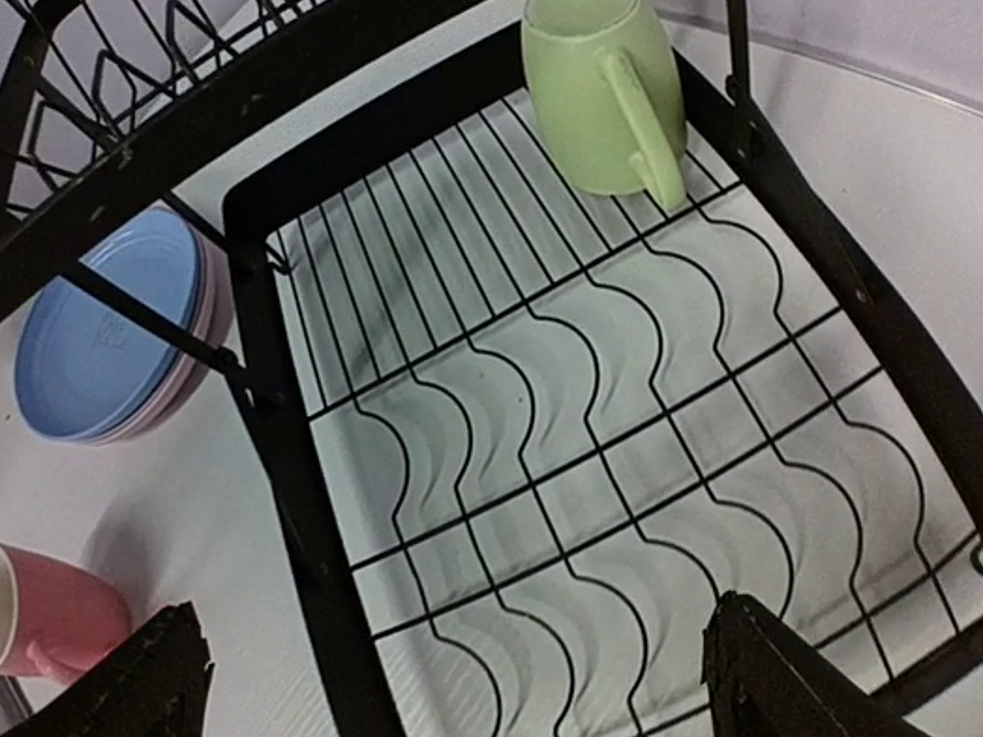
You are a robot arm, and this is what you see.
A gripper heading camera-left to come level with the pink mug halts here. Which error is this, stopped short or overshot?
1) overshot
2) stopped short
2) stopped short

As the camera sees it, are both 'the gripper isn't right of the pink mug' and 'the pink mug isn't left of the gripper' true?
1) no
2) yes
1) no

